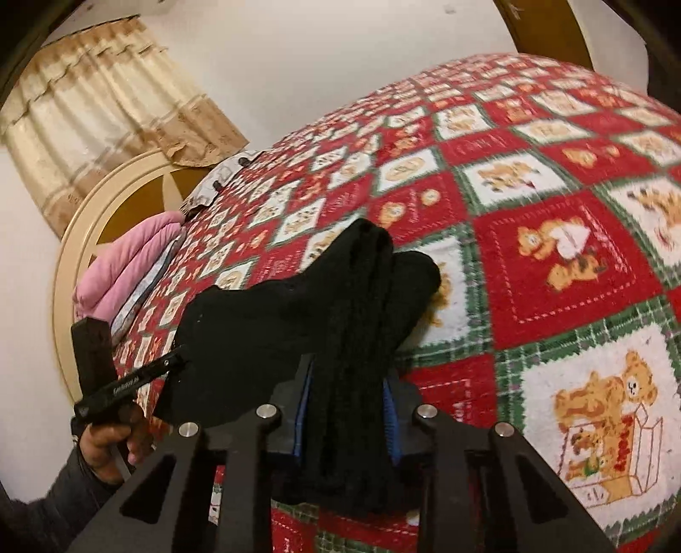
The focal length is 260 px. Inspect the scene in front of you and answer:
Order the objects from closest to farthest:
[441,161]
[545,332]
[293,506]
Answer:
[545,332], [293,506], [441,161]

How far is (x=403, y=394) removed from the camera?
0.086m

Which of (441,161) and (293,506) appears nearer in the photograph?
(293,506)

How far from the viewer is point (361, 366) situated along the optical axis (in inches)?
4.43

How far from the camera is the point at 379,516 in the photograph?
7.9 cm

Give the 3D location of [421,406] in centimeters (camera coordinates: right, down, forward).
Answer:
(2.5, 3.7, 7.6)

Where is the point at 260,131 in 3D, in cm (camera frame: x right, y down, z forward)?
(-75.5, -146.2, 196.2)

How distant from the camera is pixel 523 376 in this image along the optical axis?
8.4cm

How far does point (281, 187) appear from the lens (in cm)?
53.5

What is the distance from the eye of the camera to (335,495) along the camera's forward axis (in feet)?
0.257

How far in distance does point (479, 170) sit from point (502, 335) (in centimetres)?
16.6

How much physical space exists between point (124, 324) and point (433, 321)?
838mm

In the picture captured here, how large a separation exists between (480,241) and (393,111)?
21.08 inches

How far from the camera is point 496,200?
0.511ft

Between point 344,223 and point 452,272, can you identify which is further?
point 344,223

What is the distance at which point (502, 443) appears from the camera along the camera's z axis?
0.056 m

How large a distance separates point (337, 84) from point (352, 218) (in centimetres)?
215.6
